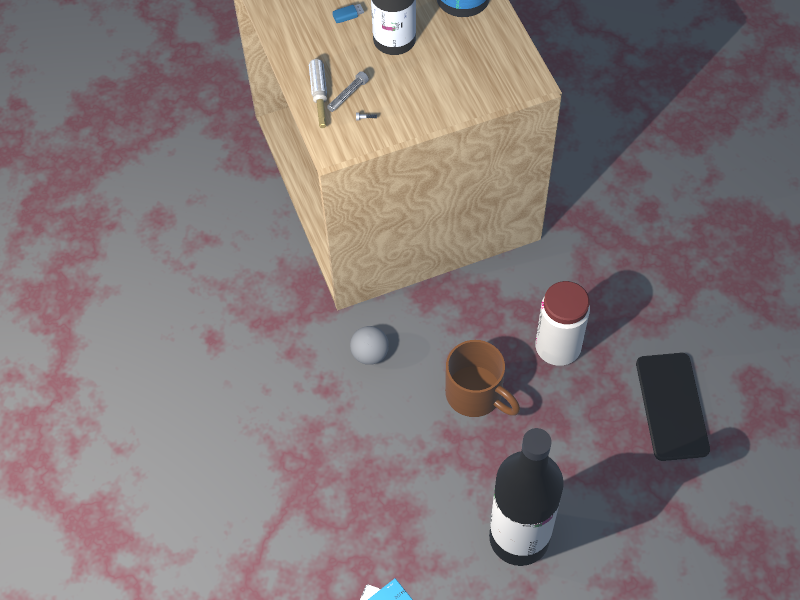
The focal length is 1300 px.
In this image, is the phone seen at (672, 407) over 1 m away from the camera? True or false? True
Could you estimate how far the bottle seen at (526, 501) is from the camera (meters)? 1.43 m from the camera.
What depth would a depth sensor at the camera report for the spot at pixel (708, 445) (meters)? The depth is 1.67 m.
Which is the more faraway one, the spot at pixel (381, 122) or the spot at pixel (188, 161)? The spot at pixel (188, 161) is further away.
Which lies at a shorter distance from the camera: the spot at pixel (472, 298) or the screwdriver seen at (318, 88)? The screwdriver seen at (318, 88) is nearer the lens.
